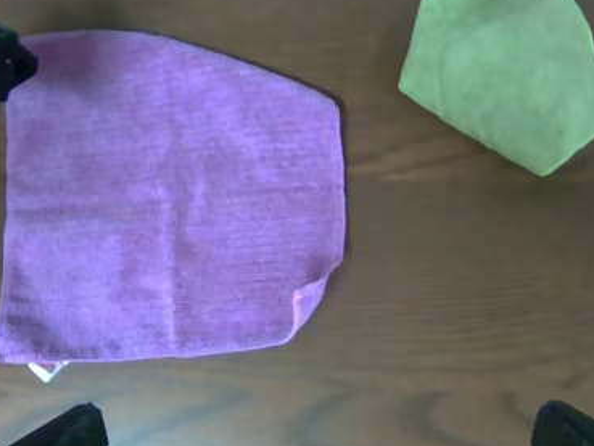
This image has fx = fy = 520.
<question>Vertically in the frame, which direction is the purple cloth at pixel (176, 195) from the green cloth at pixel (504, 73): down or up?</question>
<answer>down</answer>
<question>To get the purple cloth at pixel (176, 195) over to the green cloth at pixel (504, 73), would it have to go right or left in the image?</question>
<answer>right</answer>
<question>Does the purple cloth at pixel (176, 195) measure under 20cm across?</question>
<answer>No.</answer>
